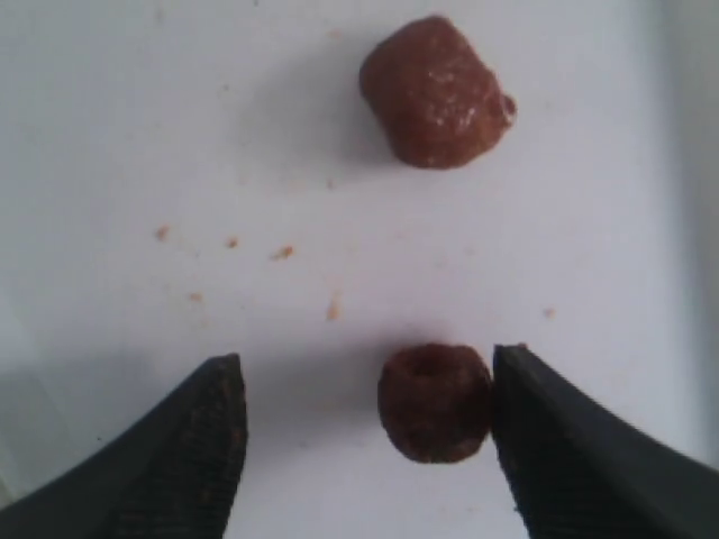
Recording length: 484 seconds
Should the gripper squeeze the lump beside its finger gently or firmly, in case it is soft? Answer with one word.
Gently
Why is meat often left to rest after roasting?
To help it keep its juices
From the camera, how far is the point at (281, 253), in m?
I'd say 0.130 m.
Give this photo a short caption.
Two brown lumps near gripper fingers
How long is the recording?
484 seconds
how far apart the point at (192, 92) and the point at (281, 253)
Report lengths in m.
0.041 m
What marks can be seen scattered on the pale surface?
There are small orange-brown specks or crumbs scattered across it.
